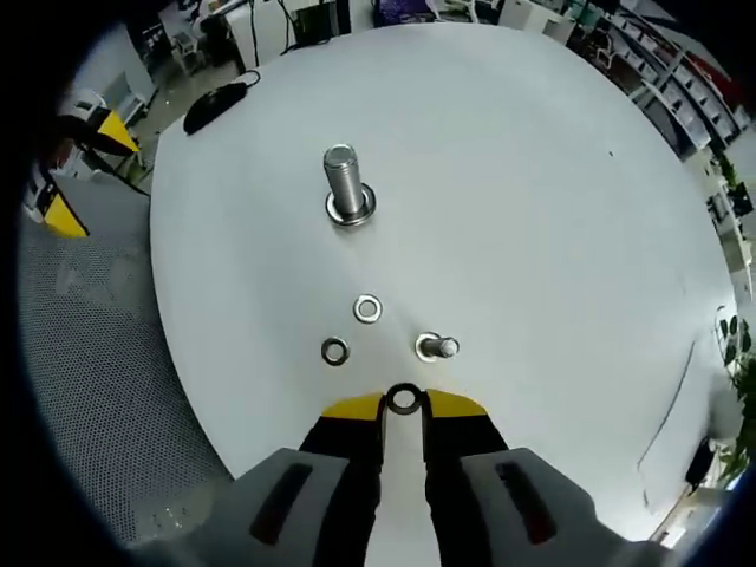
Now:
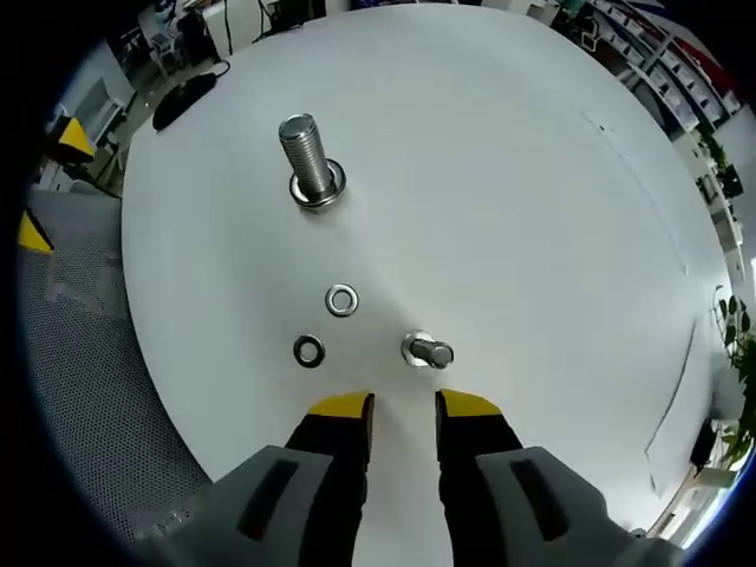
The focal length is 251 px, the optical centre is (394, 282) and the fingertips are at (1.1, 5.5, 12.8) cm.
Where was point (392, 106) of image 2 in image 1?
[417, 129]
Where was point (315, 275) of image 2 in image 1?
[344, 287]
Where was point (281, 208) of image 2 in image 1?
[314, 224]
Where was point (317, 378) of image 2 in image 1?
[341, 375]
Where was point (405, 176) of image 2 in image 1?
[428, 198]
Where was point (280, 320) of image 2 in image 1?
[308, 326]
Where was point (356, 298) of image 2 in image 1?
[380, 307]
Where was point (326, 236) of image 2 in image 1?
[356, 252]
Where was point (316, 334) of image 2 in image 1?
[342, 337]
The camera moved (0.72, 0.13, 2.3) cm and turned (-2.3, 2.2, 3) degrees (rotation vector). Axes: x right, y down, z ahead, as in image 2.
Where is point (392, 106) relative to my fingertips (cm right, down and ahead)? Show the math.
In image 1: (417, 129)
Lens distortion: too large to triangulate
Depth by eye: about 18.1 cm
Right of the camera: about -0.2 cm
Down from the camera: about -15.5 cm
From the fingertips = (right, down, depth) - fingertips = (-0.2, -15.5, 18.1) - (1.1, 5.5, 12.8) = (-1.3, -21.0, 5.3) cm
Would closing now pinch that exact spot? no
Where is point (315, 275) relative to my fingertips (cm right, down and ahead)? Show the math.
In image 1: (344, 287)
Lens distortion: too large to triangulate
Depth by eye: about 14.6 cm
Right of the camera: about -4.8 cm
Down from the camera: about -0.4 cm
From the fingertips = (right, down, depth) - fingertips = (-4.8, -0.4, 14.6) - (1.1, 5.5, 12.8) = (-5.9, -5.9, 1.8) cm
Would closing now pinch that exact spot? no
